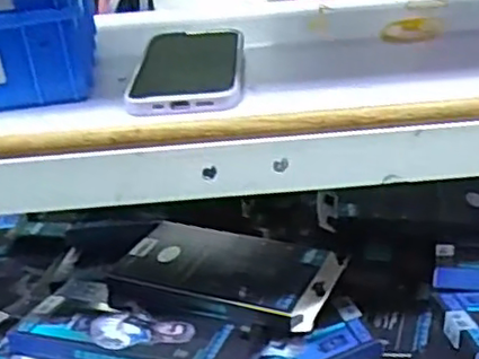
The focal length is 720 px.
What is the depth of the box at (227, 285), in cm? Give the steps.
Endpoints: (132, 247), (330, 297)
True size: about 17.0 cm
Size in the image = sqrt((330 - 132)^2 + (297 - 247)^2) = 204 px
Distance = focal length * true size / size in the image = 720 * 17.0 / 204 = 60.0 cm
